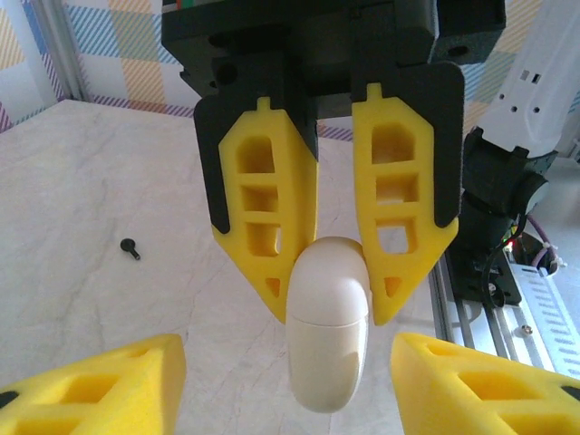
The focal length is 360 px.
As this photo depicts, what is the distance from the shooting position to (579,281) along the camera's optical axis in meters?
0.42

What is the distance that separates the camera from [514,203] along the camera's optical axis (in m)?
0.36

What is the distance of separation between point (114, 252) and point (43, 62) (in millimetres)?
547

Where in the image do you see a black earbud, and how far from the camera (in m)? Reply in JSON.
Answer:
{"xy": [130, 246], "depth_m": 0.410}

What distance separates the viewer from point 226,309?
36.0 centimetres

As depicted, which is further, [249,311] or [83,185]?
[83,185]

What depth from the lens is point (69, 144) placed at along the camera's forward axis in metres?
0.59

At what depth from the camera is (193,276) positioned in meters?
0.39

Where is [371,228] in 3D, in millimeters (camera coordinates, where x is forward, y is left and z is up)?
(94, -23, -3)

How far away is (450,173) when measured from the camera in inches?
3.37

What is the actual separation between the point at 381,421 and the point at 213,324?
0.561ft

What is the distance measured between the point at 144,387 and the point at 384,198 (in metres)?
0.07

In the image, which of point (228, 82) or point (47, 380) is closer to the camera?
point (47, 380)

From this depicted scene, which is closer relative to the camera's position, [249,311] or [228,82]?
[228,82]

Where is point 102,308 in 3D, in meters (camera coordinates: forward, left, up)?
(0.352, 0.181, -0.089)

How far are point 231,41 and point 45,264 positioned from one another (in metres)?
0.40

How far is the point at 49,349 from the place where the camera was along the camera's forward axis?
315 mm

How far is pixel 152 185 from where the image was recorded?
0.52 metres
